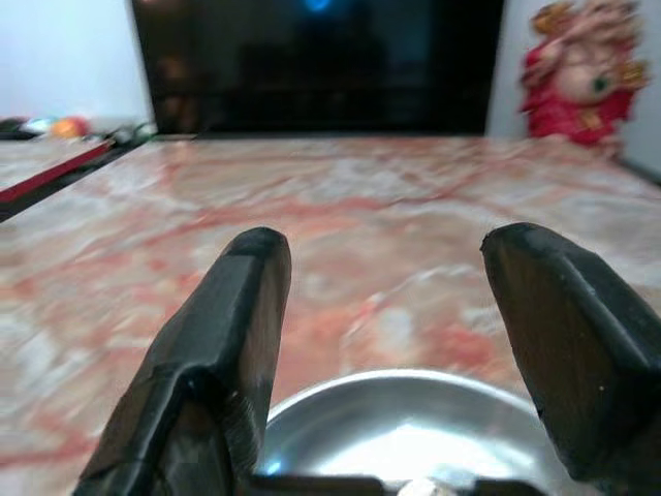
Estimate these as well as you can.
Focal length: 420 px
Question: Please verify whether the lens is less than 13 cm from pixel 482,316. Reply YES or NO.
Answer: NO

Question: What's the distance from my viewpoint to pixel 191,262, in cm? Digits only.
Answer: 41.3

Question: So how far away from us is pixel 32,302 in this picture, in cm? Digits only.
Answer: 36.0

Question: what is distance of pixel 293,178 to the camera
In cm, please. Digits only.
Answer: 66.9

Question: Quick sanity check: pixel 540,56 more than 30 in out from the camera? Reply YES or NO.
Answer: YES

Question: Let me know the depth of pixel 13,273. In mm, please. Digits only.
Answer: 405

